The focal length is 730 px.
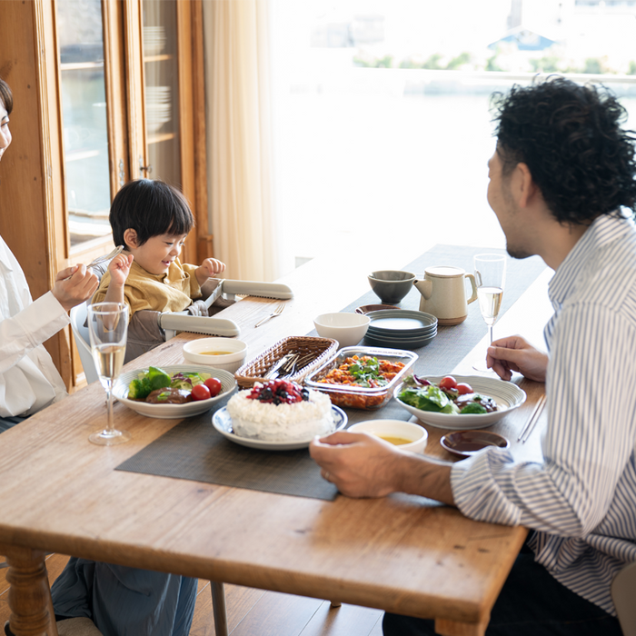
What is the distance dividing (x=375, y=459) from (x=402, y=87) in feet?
10.9

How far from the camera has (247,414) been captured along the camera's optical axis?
118 cm

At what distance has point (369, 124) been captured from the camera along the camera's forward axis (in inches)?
162

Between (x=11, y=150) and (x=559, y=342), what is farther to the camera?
(x=11, y=150)

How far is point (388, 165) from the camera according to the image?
4121 millimetres

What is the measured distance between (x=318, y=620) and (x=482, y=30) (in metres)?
3.04

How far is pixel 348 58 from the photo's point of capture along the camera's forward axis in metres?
4.07

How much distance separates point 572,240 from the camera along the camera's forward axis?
1.23 meters

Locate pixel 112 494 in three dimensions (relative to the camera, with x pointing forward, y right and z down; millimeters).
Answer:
(1070, -304, 261)

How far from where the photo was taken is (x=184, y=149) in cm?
396

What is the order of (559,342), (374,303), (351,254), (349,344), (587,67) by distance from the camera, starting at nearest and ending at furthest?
(559,342) → (349,344) → (374,303) → (351,254) → (587,67)

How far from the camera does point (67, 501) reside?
1051 mm

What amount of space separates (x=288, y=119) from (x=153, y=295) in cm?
239

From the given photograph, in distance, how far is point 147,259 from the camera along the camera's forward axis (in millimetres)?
2102

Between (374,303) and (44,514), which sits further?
(374,303)

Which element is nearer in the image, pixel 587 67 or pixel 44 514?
pixel 44 514

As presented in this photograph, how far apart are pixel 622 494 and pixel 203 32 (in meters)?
3.62

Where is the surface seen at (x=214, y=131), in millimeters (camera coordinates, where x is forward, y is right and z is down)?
(4125, -586, -1061)

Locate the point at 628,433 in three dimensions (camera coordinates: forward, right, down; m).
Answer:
(0.98, 0.42, 0.16)

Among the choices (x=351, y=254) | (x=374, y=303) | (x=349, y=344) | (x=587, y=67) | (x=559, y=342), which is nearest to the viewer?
(x=559, y=342)

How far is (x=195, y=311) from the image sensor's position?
2055 millimetres

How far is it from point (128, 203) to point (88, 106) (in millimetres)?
1238

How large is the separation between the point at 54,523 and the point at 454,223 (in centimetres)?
339
